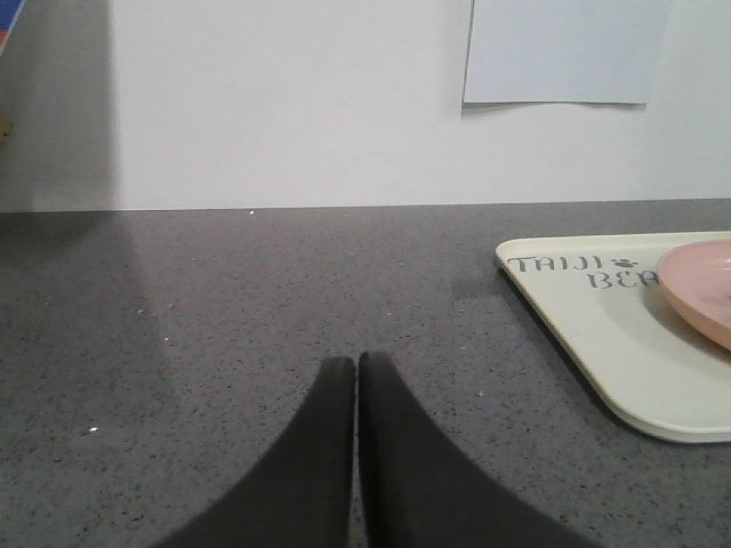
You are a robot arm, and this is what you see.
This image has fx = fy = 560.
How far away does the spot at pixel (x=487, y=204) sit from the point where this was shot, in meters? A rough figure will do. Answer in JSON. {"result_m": 0.67}
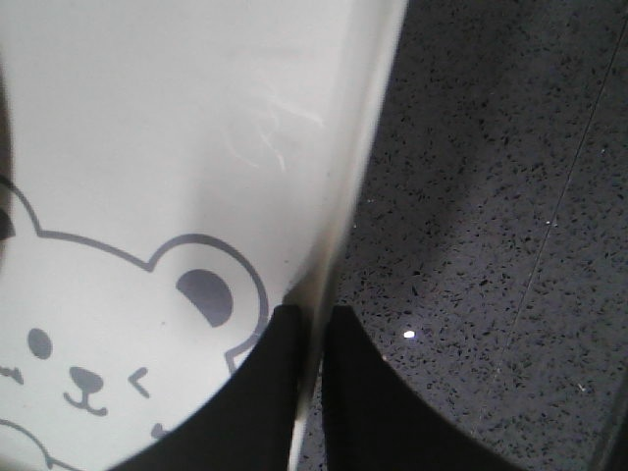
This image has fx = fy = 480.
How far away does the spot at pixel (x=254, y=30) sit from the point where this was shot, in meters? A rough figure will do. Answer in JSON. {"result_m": 0.11}
